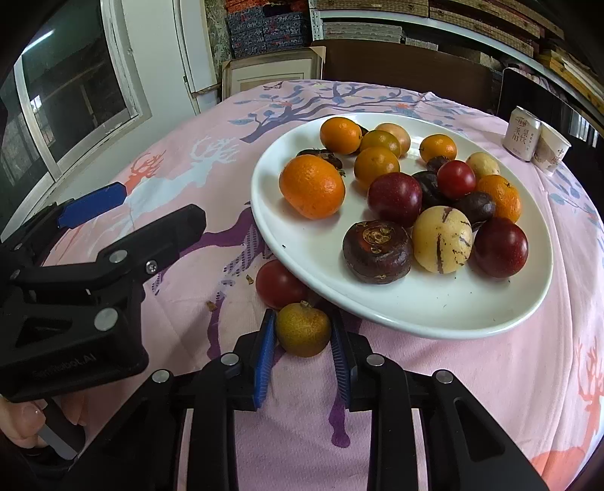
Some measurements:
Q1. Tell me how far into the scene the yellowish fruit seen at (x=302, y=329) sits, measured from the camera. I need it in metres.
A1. about 0.107 metres

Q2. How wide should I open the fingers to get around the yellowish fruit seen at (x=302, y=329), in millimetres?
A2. about 29 millimetres

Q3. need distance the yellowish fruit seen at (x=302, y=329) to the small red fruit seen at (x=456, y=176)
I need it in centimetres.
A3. about 13.6 centimetres

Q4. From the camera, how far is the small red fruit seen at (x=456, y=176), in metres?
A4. about 0.124 metres

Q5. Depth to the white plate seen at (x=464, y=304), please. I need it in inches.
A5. about 4.5 inches

